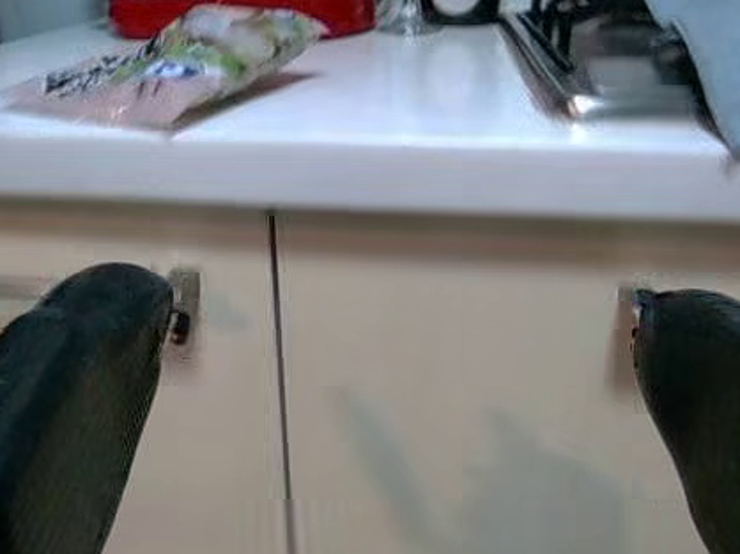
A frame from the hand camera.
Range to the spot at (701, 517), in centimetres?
9.0 centimetres

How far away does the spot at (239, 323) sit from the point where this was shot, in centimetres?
41.8 centimetres

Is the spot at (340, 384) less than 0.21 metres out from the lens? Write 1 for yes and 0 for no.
0

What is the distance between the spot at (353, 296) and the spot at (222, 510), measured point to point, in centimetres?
19.6 centimetres

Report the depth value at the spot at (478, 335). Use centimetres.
40.4 centimetres

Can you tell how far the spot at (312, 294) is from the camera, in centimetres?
40.4 centimetres

